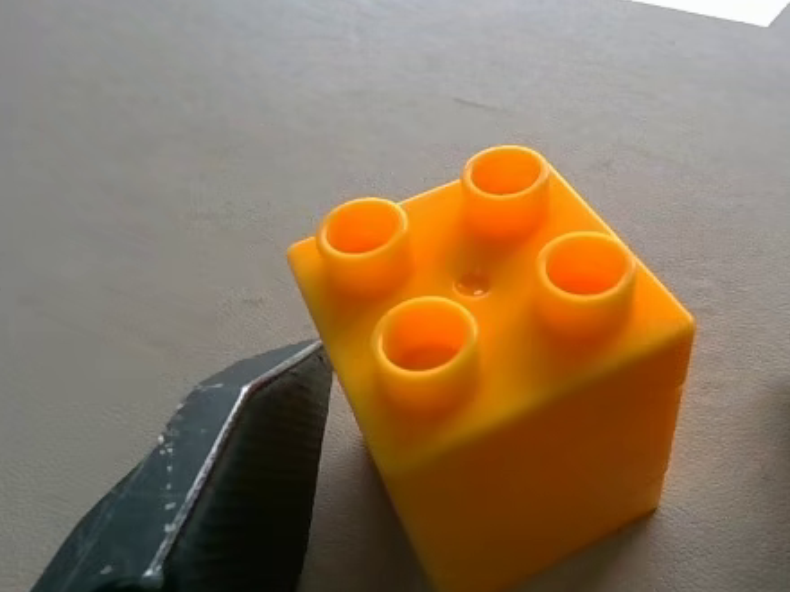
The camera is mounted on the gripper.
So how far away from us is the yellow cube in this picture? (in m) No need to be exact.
0.07
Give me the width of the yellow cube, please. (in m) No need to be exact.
0.03
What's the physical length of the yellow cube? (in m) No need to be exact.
0.05
